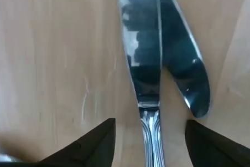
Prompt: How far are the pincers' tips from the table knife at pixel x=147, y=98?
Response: roughly 3.8 cm

